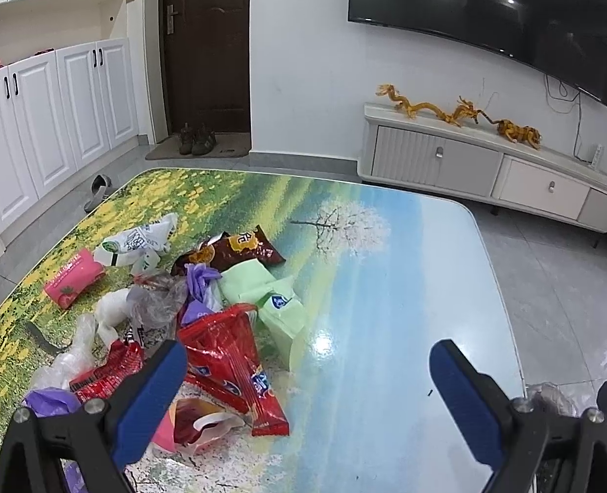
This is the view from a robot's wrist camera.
- Guess how far the spot at pixel x=464, y=64 is from the lens.
- About 1097 mm from the camera.
- Work out how far the spot at pixel x=298, y=449 is from the camera's viewpoint.
- The spot at pixel x=298, y=449 sits about 166 mm away.
- depth from camera for the spot at pixel x=538, y=197
- Somewhere near 1126 mm.
- how far apart the spot at pixel x=538, y=197 and the spot at pixel x=109, y=274
- Around 1622 mm, point to point.
- Estimate the distance between the camera and the spot at pixel x=444, y=434.
- It's about 168 mm away.
- distance camera the spot at pixel x=109, y=274
- The camera is 293 mm from the spot at pixel x=109, y=274.
- How far away does the spot at pixel x=171, y=191 sit from the point where this was shot?
- It's roughly 444 mm from the lens.
- Tell me the distance between the spot at pixel x=171, y=191 and the spot at pixel x=298, y=449.
- Somewhere around 412 mm.
